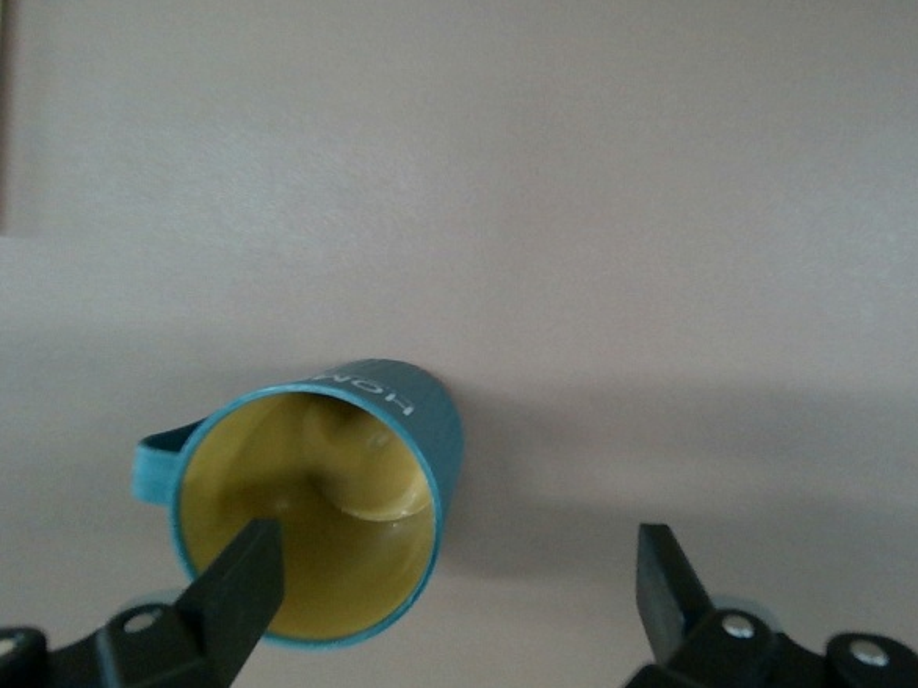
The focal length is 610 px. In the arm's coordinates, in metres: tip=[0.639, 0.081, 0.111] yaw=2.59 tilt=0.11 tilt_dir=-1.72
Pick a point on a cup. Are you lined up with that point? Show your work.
Cup: at (346, 453)
Going straight down, the gripper lands at: (490, 443)
Gap right in the image ~ -0.066 m
Gap up in the image ~ -0.004 m
Image right, in the arm's axes = (cos(yaw), sin(yaw)) = (cos(2.59), sin(2.59)) = (-0.852, 0.524)
Image up, in the arm's axes = (-sin(yaw), cos(yaw)) = (-0.524, -0.852)
Move = gap right * image right + gap up * image up = -0.066 * (-0.852, 0.524) + (-0.004) * (-0.524, -0.852) = (0.058, -0.031) m
Goal = tip + move = (0.639, 0.081) + (0.058, -0.031) = (0.697, 0.050) m
Length of the move = sqrt(0.058**2 + (-0.031)**2) = 0.066 m
Lined up (within 0.02 m)? 0.066 >= 0.02, so no
